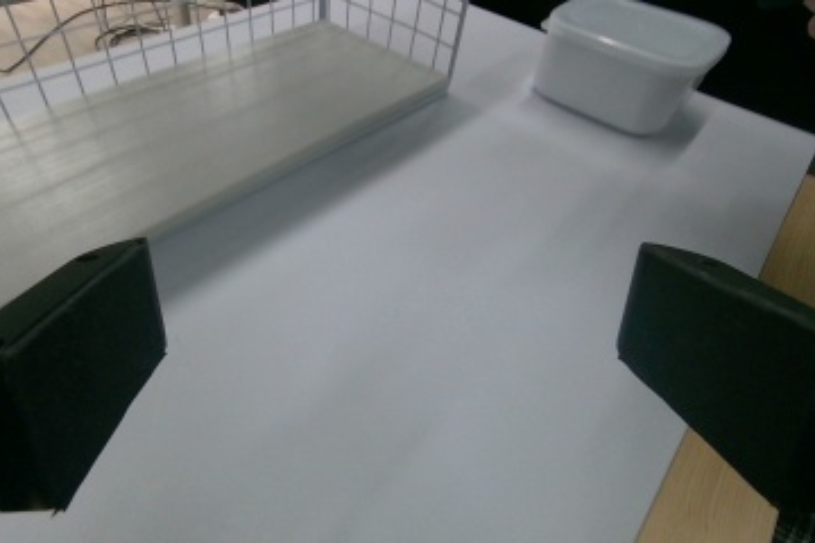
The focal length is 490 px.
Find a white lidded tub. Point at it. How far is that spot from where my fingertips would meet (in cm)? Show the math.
Where the fingertips would meet: pixel (379, 250), depth ≈ 10.8 cm
White lidded tub: pixel (630, 57), depth ≈ 35.8 cm
Ahead = object depth − fingertip depth = 35.8 − 10.8 = 25.0 cm
Right of the fingertips ≈ 19.6 cm
Down from the fingertips ≈ -15.3 cm
Total distance = √(ahead² + right² + down²) = √(25.0² + 19.6² + (-15.3)²) = 35.3 cm
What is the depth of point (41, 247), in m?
0.248
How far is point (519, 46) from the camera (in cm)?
50.1
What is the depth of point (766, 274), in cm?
30.3
